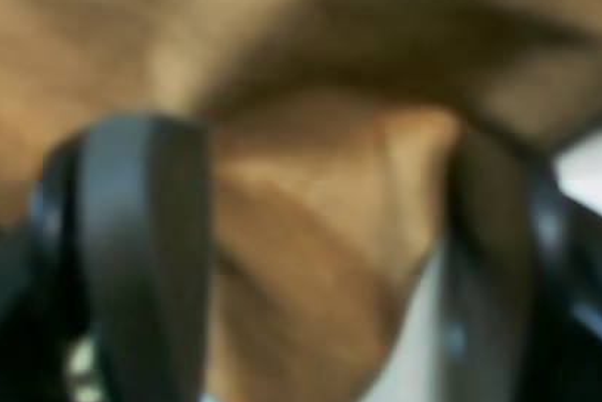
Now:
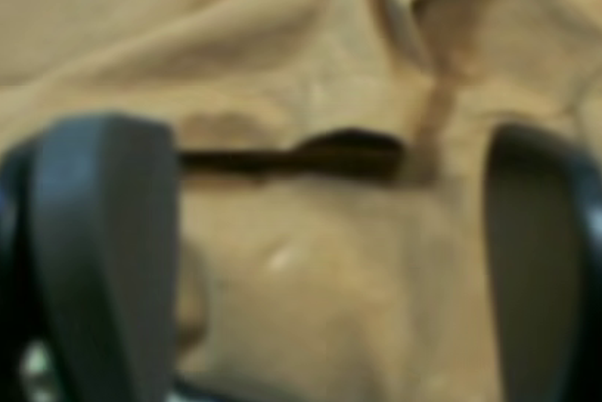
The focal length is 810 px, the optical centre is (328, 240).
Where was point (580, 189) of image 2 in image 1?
on the gripper
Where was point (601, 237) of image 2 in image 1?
on the gripper
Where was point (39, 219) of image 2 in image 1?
on the gripper
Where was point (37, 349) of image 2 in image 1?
on the gripper
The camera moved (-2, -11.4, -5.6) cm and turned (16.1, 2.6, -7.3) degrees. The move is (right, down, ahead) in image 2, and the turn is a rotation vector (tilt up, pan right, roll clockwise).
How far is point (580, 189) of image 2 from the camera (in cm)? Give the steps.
Match in image 1: it moves with the camera, so can't triangulate
Estimated depth ≈ 8.5 cm
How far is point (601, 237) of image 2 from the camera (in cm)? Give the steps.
Match in image 1: it moves with the camera, so can't triangulate
Estimated depth ≈ 8.3 cm
